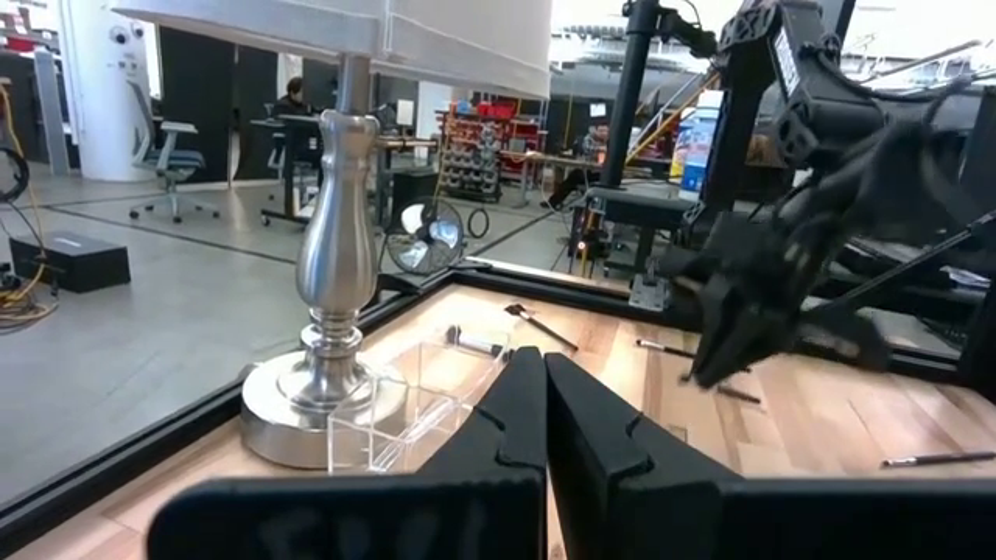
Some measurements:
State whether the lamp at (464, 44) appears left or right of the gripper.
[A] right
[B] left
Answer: [B]
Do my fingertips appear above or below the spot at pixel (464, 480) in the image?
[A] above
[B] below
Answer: [A]
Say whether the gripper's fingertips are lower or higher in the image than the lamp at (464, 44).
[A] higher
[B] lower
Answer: [B]
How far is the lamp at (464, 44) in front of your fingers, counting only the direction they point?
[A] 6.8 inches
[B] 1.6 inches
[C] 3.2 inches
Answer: [A]
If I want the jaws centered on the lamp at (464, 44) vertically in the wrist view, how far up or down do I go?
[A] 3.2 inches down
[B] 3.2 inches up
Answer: [B]
